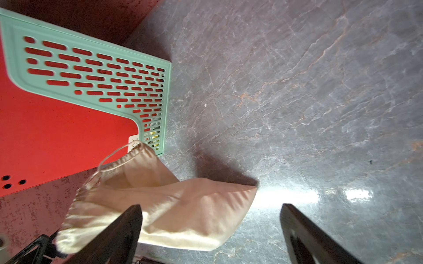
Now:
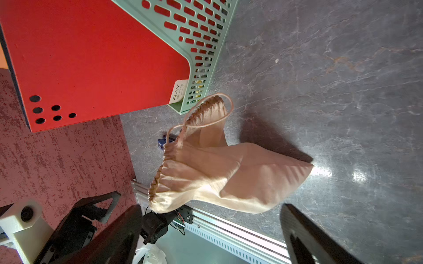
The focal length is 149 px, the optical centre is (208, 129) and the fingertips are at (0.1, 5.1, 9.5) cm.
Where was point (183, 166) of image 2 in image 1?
[91, 204]
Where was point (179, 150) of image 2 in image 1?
[92, 192]
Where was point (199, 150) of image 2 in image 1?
[119, 190]
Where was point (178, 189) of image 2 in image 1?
[81, 225]
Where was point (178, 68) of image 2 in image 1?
[129, 127]
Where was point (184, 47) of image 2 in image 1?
[125, 111]
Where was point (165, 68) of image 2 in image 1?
[116, 130]
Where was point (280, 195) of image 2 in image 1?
[225, 223]
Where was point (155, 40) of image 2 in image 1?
[94, 111]
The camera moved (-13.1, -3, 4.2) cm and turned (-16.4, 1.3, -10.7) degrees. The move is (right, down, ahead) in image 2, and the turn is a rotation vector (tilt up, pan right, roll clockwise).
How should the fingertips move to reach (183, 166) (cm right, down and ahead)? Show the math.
Same point in image 1: (91, 204)
Lens distortion: small
Corrected for the turn = (91, 204) rotated by (16.4, -1.3, 10.7) degrees = (87, 136)
Disparity in x = 87 − 183 = -96 px
Pixels from centre = 87 − 208 = -121 px
Depth = (focal length × move right − pixels from centre × move ahead) / disparity = (149 × (-13.1) − (-121) × 4.2) / (-96) = (-1951.9 − (-508.2)) / (-96) = -1443.7 / (-96) = 15.0 cm
Right of the camera ≈ -2.6 cm
Down from the camera ≈ 3.5 cm
Offset = (right, down, depth) − fingertips = (-2.6, 3.5, 15.0) − (0.1, 5.1, 9.5) = (-2.7, -1.6, 5.5) cm
Between the fingers? no
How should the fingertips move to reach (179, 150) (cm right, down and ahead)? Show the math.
Same point in image 1: (92, 192)
Lens distortion: small
Corrected for the turn = (92, 192) rotated by (16.4, -1.3, 10.7) degrees = (88, 125)
Disparity in x = 88 − 179 = -91 px
Pixels from centre = 88 − 208 = -120 px
Depth = (focal length × move right − pixels from centre × move ahead) / disparity = (149 × (-13.1) − (-120) × 4.2) / (-91) = (-1951.9 − (-504)) / (-91) = -1447.9 / (-91) = 15.9 cm
Right of the camera = (x − centre x) × depth / focal length = (179 − 208) × 15.9 / 149 = -3.1 cm
Down from the camera = (y − centre y) × depth / focal length = (150 − 129) × 15.9 / 149 = 2.2 cm
Offset = (right, down, depth) − fingertips = (-3.1, 2.2, 15.9) − (0.1, 5.1, 9.5) = (-3.2, -2.9, 6.4) cm
Between the fingers? no
